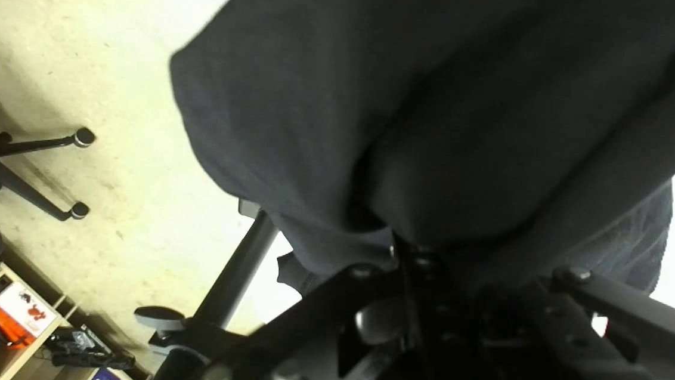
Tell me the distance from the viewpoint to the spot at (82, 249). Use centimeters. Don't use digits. Two hundred twenty-six centimetres
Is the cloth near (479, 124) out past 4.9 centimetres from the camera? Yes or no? Yes
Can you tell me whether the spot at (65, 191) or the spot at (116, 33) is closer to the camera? The spot at (116, 33)
